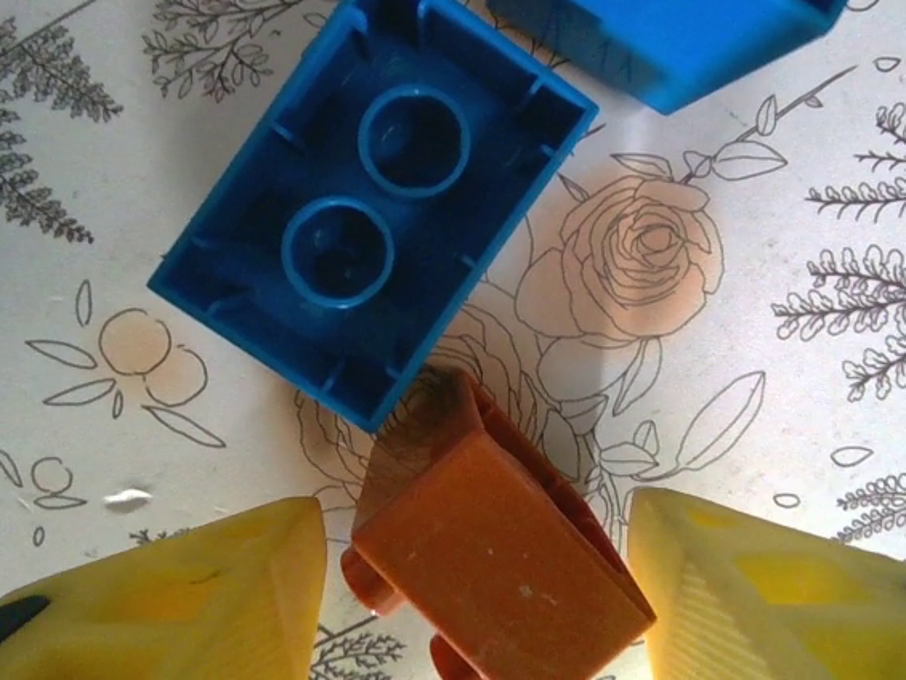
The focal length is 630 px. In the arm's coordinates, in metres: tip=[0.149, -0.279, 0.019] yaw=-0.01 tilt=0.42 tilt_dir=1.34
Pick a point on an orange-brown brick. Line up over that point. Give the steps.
Orange-brown brick: at (501, 536)
Spot straight below the gripper: (477, 524)
Offset right in the image ~ 0.000 m
Offset up in the image ~ 0.009 m
Image right, in the arm's axes = (cos(yaw), sin(yaw)) = (cos(-0.01), sin(-0.01)) = (1.000, -0.010)
Image up, in the arm's axes = (-sin(yaw), cos(yaw)) = (0.010, 1.000)
Move = offset right * image right + offset up * image up = 0.000 * (1.000, -0.010) + 0.009 * (0.010, 1.000) = (0.000, 0.009) m
New position = tip + move = (0.149, -0.279) + (0.000, 0.009) = (0.149, -0.270) m
Length of the move = sqrt(0.000**2 + 0.009**2) = 0.009 m
Lined up to begin with (within 0.02 m)? 0.009 < 0.02, so yes
